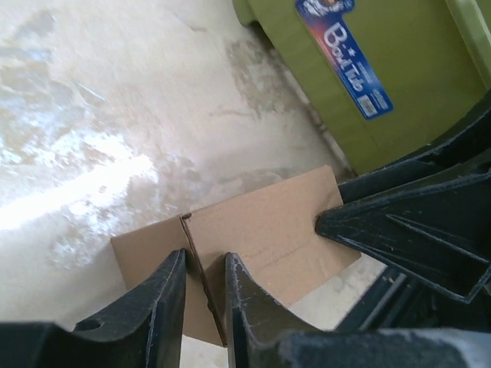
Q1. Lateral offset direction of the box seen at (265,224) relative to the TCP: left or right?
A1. right

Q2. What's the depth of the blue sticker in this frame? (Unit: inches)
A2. 10.3

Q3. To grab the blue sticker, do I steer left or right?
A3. right

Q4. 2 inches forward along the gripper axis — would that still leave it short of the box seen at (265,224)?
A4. no

